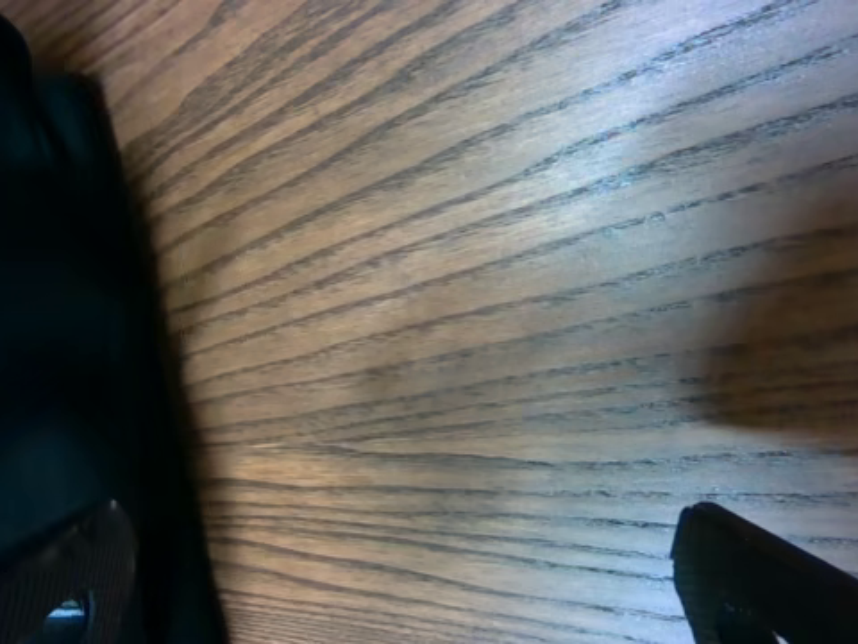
Give the lateral move that would center the gripper on the black fabric at (11,426). Answer in cm. Digits only. Count left as positive.
+10.5
Is the gripper going to be short of the black fabric at (11,426) even after moving 2cm in the direction it points?
yes
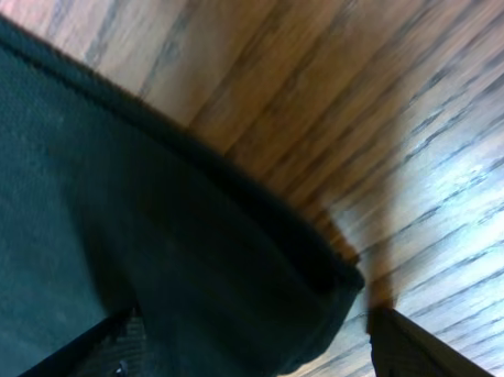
Give the lateral move that would center the gripper on the black fabric at (81,215). Answer in cm. Digits only. Use signs: + is left.
+4.1
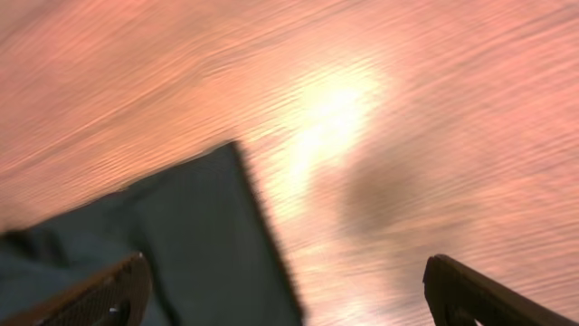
Give the lateral move that would center the gripper on the black fabric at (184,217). Answer in cm. Digits only. Positive means left.
+11.6
